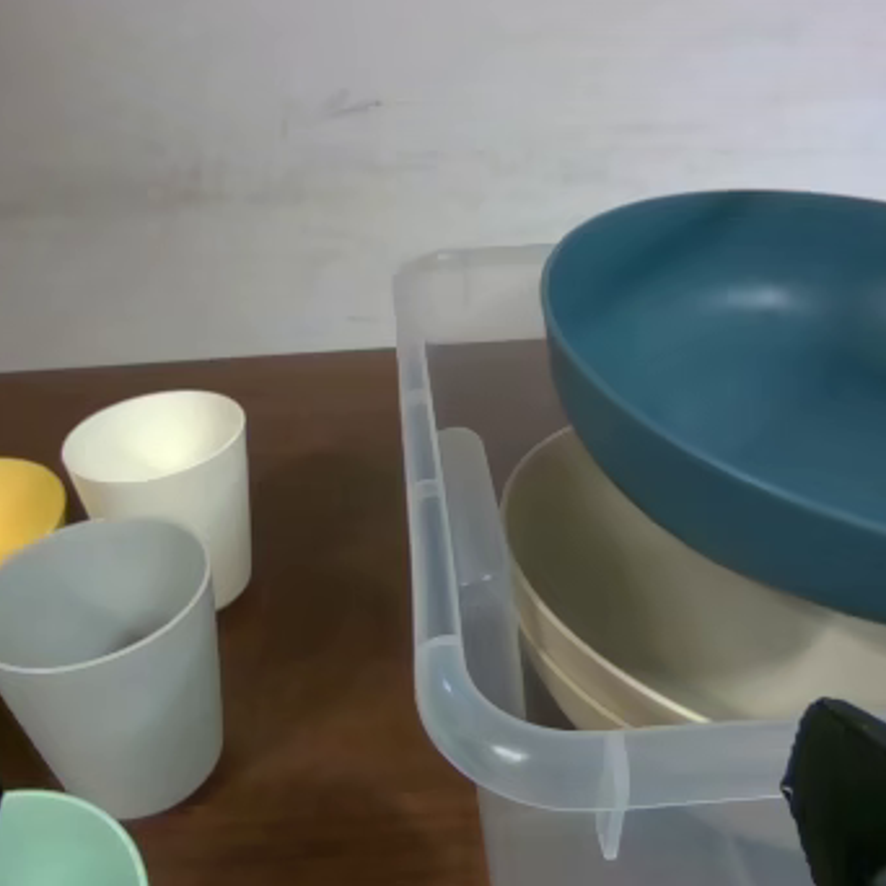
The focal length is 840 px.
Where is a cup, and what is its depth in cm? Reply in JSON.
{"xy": [89, 620], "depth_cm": 29.9}
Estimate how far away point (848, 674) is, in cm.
28.7
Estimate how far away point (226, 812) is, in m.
0.289
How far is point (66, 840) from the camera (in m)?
0.201
